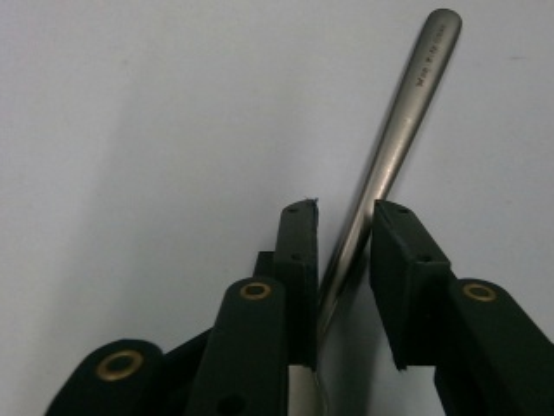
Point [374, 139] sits 12.3 cm from the camera.
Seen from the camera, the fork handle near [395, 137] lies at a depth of 11.9 cm.
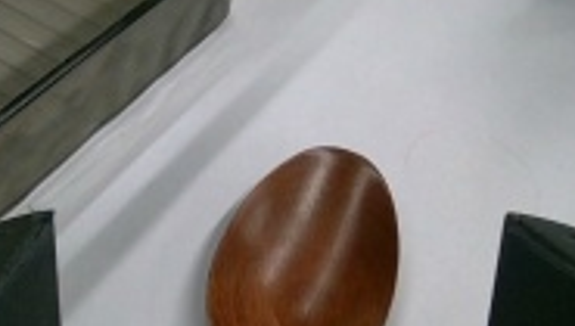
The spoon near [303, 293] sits 14.7 cm from the camera.
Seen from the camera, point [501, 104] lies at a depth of 22.7 cm.
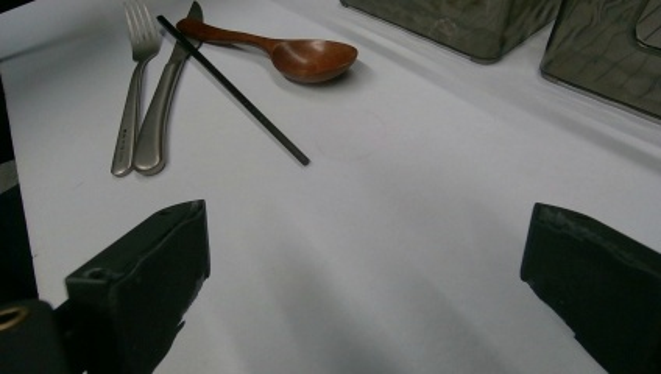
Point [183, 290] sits 7.0 cm from the camera.
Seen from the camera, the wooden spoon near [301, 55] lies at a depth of 21.4 cm.
